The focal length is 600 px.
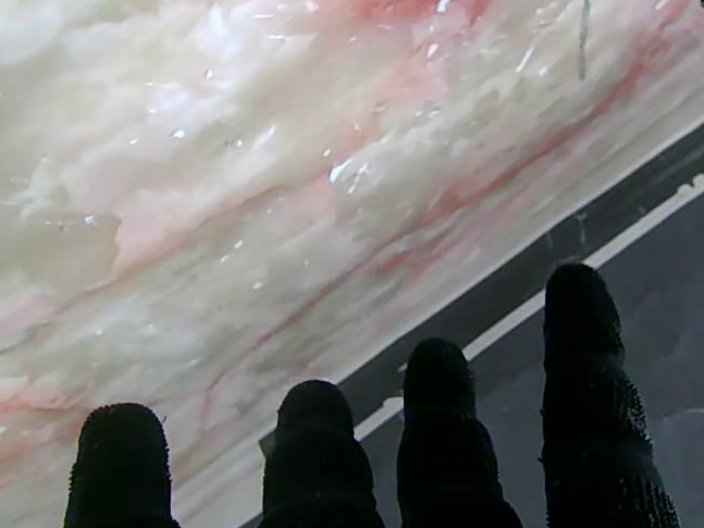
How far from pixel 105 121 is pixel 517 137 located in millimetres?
269

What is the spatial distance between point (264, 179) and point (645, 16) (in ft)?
0.849

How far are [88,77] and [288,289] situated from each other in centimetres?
22.1

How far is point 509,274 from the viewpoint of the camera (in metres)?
0.563

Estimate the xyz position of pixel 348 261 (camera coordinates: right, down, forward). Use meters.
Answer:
(0.000, -0.002, 0.403)

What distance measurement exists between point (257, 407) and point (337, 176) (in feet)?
1.057

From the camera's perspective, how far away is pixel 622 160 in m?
0.546

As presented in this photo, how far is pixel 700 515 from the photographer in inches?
17.35

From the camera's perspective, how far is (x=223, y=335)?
1.274ft

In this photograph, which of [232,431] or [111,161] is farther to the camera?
[232,431]

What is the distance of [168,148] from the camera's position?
21.9 cm

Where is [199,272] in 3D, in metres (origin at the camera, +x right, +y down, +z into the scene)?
(-0.070, 0.003, 0.307)

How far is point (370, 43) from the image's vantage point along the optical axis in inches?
8.90

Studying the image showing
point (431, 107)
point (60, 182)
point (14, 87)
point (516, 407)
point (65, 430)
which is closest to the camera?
point (14, 87)

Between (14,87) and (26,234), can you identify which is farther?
(26,234)

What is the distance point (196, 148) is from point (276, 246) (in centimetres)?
10.7

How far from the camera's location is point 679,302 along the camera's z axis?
0.488 meters

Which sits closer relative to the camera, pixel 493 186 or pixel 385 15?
pixel 385 15

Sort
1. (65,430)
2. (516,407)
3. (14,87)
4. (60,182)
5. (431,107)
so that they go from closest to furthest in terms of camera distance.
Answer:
1. (14,87)
2. (60,182)
3. (431,107)
4. (65,430)
5. (516,407)

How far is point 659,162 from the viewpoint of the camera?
53.8cm

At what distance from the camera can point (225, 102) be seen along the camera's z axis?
214mm

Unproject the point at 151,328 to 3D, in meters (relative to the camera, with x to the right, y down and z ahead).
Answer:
(-0.097, 0.031, 0.327)

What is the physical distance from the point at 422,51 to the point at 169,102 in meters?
0.106
